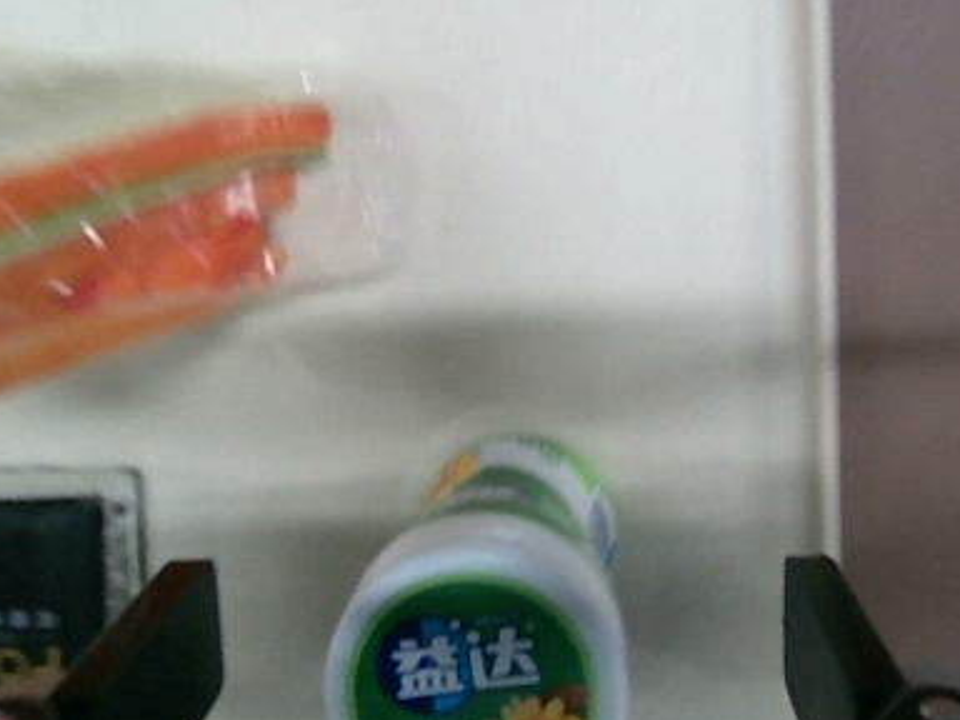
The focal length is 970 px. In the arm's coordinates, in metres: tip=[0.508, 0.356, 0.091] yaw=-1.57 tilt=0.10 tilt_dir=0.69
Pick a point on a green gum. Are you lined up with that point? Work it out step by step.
Green gum: at (481, 648)
Going straight down, the gripper lands at: (521, 535)
Offset right in the image ~ -0.007 m
Offset up in the image ~ -0.019 m
Image right, in the arm's axes = (cos(yaw), sin(yaw)) = (cos(-1.57), sin(-1.57)) = (0.001, -1.000)
Image up, in the arm's axes = (-sin(yaw), cos(yaw)) = (1.000, 0.001)
Move = offset right * image right + offset up * image up = -0.007 * (0.001, -1.000) + (-0.019) * (1.000, 0.001) = (-0.019, 0.007) m
Target = tip + move = (0.508, 0.356) + (-0.019, 0.007) = (0.489, 0.363) m
Length of the move = sqrt((-0.019)**2 + 0.007**2) = 0.02025 m
Lined up (within 0.02 m)? 0.02025 >= 0.02, so no
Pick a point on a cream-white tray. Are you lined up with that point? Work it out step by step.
Cream-white tray: at (586, 86)
Going straight down, the gripper lands at: (521, 535)
Offset right in the image ~ 0.009 m
Offset up in the image ~ 0.087 m
Image right, in the arm's axes = (cos(yaw), sin(yaw)) = (cos(-1.57), sin(-1.57)) = (0.001, -1.000)
Image up, in the arm's axes = (-sin(yaw), cos(yaw)) = (1.000, 0.001)
Move = offset right * image right + offset up * image up = 0.009 * (0.001, -1.000) + 0.087 * (1.000, 0.001) = (0.087, -0.009) m
Target = tip + move = (0.508, 0.356) + (0.087, -0.009) = (0.595, 0.347) m
Length of the move = sqrt(0.087**2 + (-0.009)**2) = 0.087 m
Lined up (within 0.02 m)? 0.087 >= 0.02, so no
